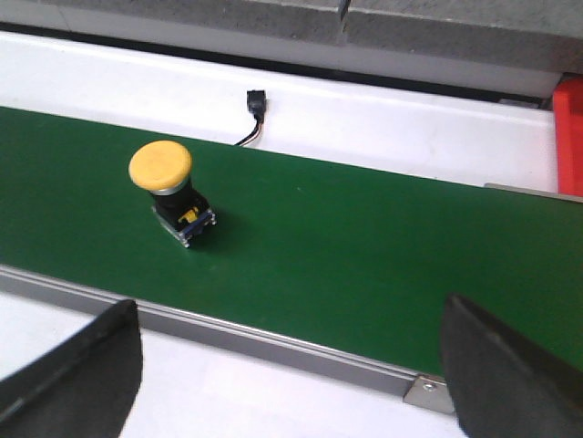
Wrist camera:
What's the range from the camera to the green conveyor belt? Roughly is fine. Approximately 31 centimetres
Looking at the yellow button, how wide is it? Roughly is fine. Approximately 3 centimetres
